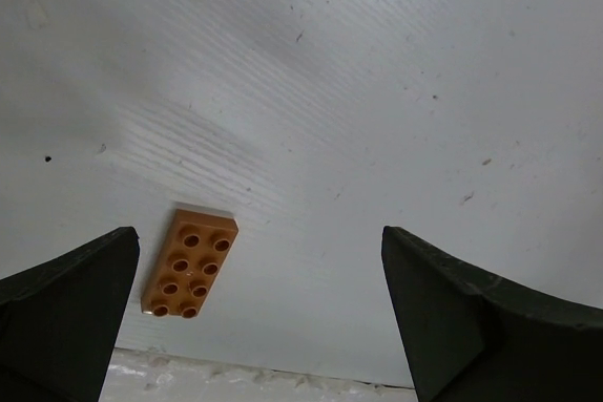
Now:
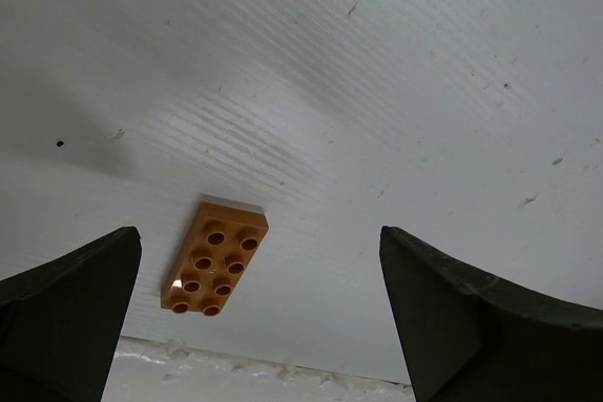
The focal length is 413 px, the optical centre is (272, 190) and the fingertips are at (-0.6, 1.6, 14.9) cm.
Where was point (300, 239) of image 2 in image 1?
[267, 241]
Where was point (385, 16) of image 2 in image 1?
[327, 41]
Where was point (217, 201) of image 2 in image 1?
[191, 207]
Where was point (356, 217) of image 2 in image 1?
[317, 219]
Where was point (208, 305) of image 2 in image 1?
[186, 308]
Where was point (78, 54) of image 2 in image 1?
[65, 79]
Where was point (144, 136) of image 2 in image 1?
[124, 151]
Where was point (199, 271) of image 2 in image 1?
[176, 273]
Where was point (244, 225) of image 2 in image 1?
[216, 228]
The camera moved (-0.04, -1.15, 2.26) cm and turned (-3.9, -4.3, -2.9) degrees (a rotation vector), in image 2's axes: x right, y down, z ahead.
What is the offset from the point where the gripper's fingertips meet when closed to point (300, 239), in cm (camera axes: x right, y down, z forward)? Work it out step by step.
In image 1: (267, 241)
Lens distortion: small
Without the rotation = (267, 241) rotated by (3.9, 4.3, 2.9) degrees = (296, 213)
Parallax in y = 213 - 239 = -26 px
Pixels from centre = 213 - 190 = 23 px
Depth = (focal length · move down - pixels from centre · move ahead) / parallax = (413 · (-1.15) - 23 · 2.26) / (-26) = (-474.95 - 51.98) / (-26) = -526.93 / (-26) = 20.3 cm
Right of the camera = (x - centre x) · depth / focal length = (300 - 272) · 20.3 / 413 = 1.4 cm
Down from the camera = (y - centre y) · depth / focal length = (239 - 190) · 20.3 / 413 = 2.4 cm
From the fingertips = (right, down, depth) - fingertips = (1.4, 2.4, 20.3) - (-0.6, 1.6, 14.9) = (2.0, 0.8, 5.4) cm
Would closing now pinch that exact spot? no
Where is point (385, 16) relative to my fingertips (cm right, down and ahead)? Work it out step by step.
In image 1: (327, 41)
Lens distortion: small
Without the rotation = (327, 41) rotated by (3.9, 4.3, 2.9) degrees = (369, 10)
Parallax in x = 369 - 385 = -16 px
Pixels from centre = 369 - 272 = 97 px
Depth = (focal length · move right - pixels from centre · move ahead) / parallax = (413 · (-0.04) - 97 · 2.26) / (-16) = (-16.52 - 219.22) / (-16) = -235.74 / (-16) = 14.7 cm
Right of the camera = (x - centre x) · depth / focal length = (385 - 272) · 14.7 / 413 = 4.0 cm
Down from the camera = (y - centre y) · depth / focal length = (16 - 190) · 14.7 / 413 = -6.2 cm
From the fingertips = (right, down, depth) - fingertips = (4.0, -6.2, 14.7) - (-0.6, 1.6, 14.9) = (4.6, -7.8, -0.2) cm
Would closing now pinch that exact spot? no
